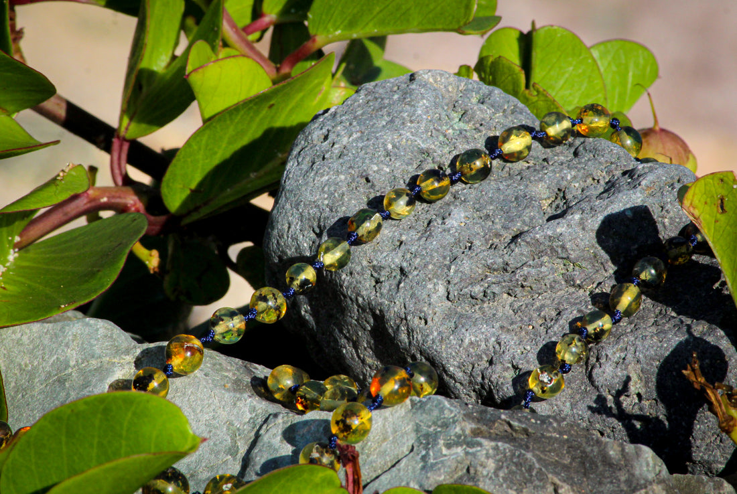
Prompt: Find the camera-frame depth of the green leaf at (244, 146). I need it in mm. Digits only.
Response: 276

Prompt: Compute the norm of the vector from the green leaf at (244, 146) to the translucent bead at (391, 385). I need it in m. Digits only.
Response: 0.089

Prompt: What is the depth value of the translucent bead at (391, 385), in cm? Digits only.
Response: 22.4

